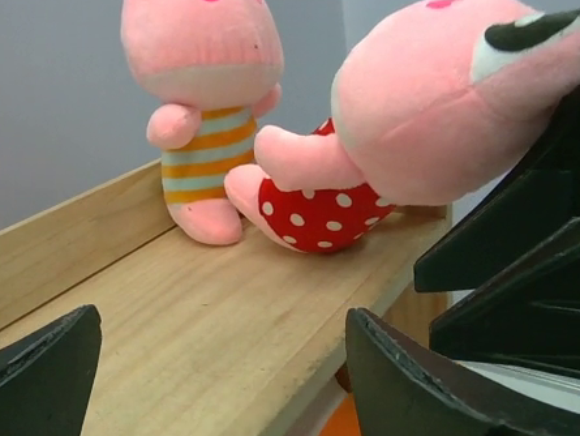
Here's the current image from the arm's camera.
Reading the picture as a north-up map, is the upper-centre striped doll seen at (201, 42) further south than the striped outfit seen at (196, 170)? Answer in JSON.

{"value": "no"}

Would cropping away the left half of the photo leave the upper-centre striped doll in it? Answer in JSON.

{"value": "no"}

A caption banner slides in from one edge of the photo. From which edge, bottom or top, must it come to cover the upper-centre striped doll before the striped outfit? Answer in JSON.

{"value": "top"}

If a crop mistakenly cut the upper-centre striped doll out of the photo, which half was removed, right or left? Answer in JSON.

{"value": "left"}

